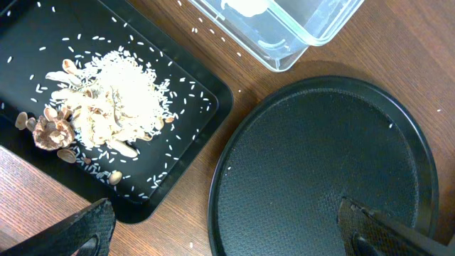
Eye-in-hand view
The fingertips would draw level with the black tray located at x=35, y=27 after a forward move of 0.210 m.
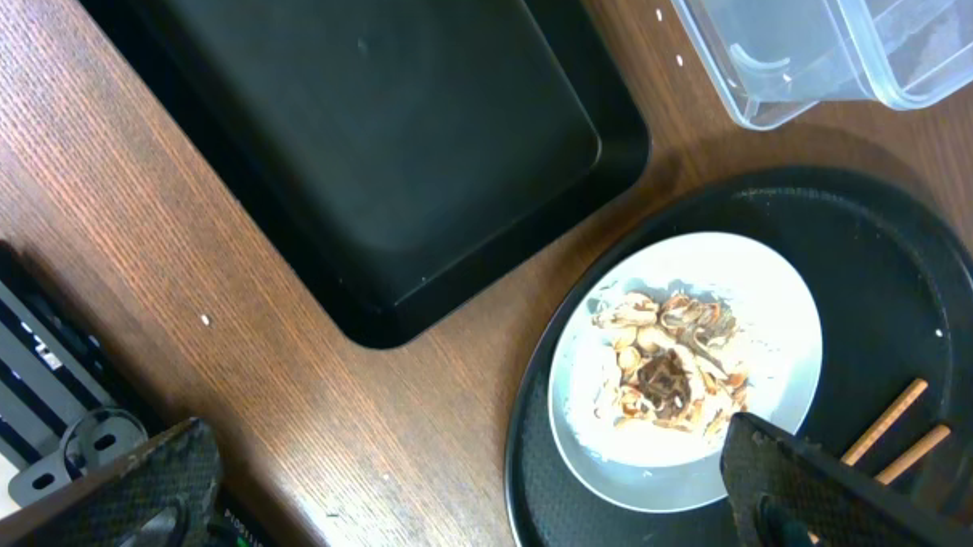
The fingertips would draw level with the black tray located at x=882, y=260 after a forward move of 0.251 m.
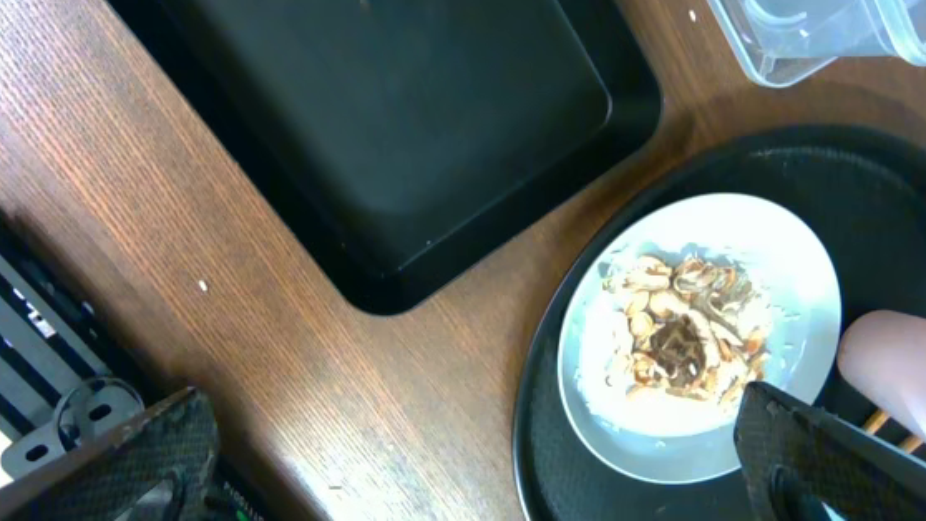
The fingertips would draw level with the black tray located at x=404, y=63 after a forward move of 0.219 m.
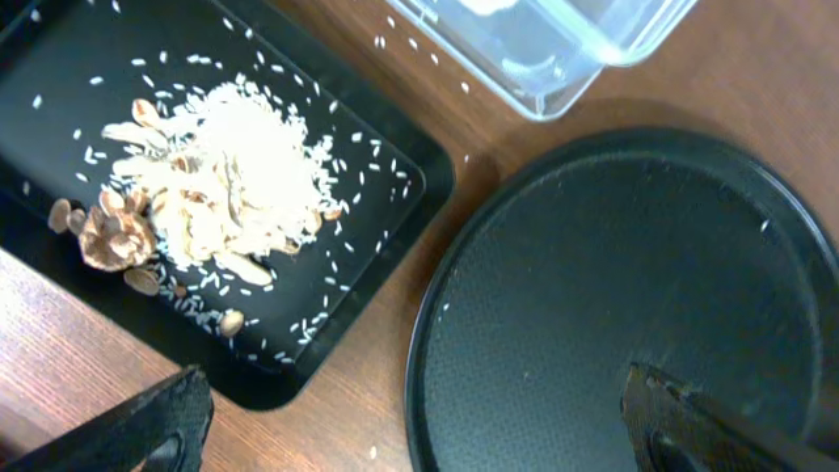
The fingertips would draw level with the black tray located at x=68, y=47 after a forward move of 0.205 m.
